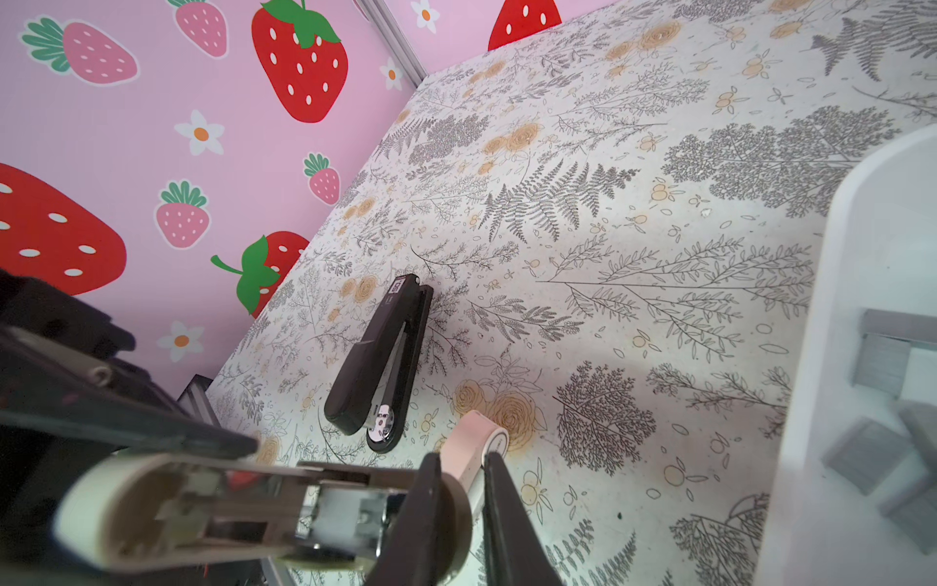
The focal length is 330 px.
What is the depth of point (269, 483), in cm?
10.2
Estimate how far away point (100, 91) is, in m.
0.44
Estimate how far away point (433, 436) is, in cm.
26.1
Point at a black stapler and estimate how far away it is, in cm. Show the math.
Location: (379, 365)
Edges: (356, 432), (426, 285)
Apparent size = sqrt((426 - 356)^2 + (432 - 285)^2) = 163 px
Actual size: about 14.8 cm
Depth = focal length * actual size / apparent size = 330 * 14.8 / 163 = 30.0 cm
